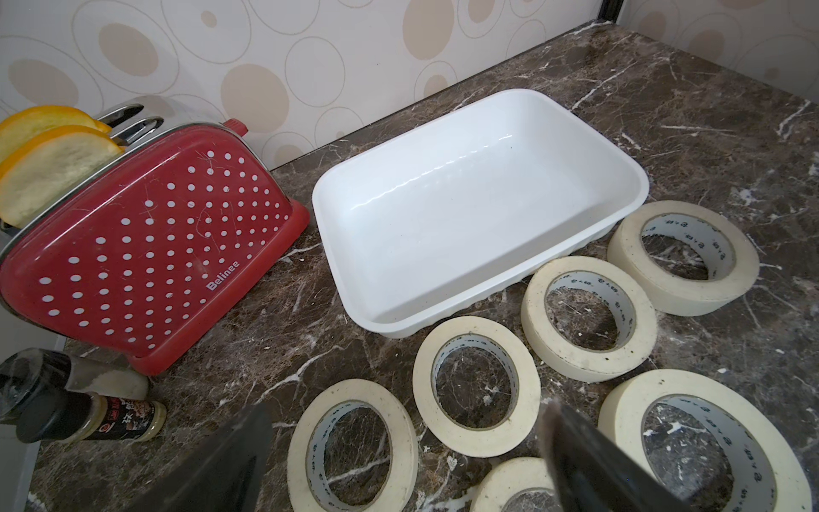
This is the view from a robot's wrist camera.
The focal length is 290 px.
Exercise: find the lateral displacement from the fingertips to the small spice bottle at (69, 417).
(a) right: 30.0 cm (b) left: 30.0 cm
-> b
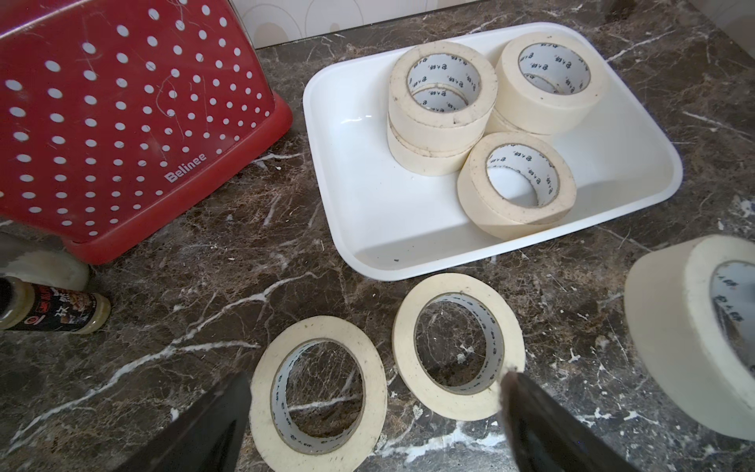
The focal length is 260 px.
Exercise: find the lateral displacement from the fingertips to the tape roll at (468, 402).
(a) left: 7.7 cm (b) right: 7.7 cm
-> b
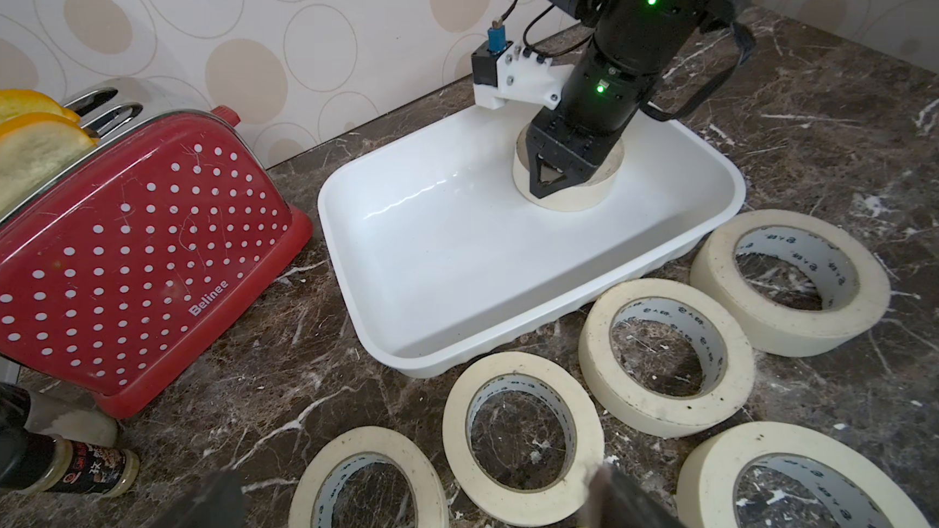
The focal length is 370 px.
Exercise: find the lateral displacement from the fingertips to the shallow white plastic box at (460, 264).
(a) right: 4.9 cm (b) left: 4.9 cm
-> a
